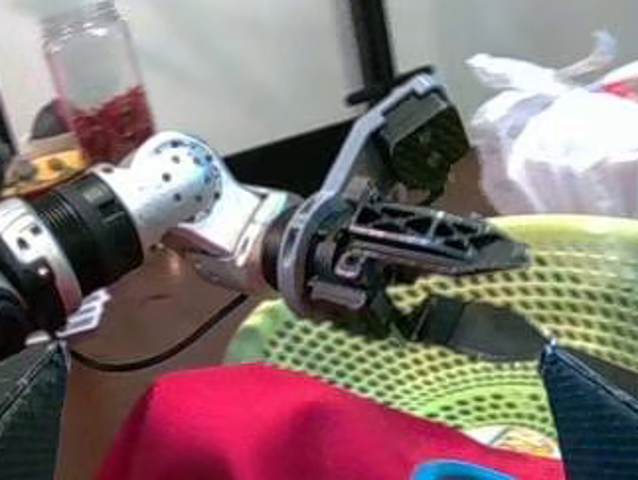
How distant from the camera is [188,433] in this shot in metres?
0.326

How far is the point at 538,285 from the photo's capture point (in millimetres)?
559

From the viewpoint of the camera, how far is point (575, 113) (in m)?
0.692

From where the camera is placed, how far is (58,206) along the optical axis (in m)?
0.384

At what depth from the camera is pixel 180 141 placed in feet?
1.440

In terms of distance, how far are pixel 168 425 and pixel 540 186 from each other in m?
0.444

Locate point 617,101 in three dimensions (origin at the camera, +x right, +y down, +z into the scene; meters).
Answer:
(0.251, -0.118, 0.708)

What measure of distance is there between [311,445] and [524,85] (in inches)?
18.60

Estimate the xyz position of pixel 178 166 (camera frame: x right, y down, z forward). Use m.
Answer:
(-0.078, -0.040, 0.428)

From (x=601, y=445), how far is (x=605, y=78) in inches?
27.81

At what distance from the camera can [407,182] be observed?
1.521 feet

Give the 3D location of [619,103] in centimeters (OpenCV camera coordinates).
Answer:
(25.1, -11.6, 70.4)

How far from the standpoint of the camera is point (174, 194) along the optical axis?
42.3 cm

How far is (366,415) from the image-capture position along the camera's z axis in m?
0.326

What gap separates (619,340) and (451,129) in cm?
18.5

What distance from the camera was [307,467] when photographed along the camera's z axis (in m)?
0.307
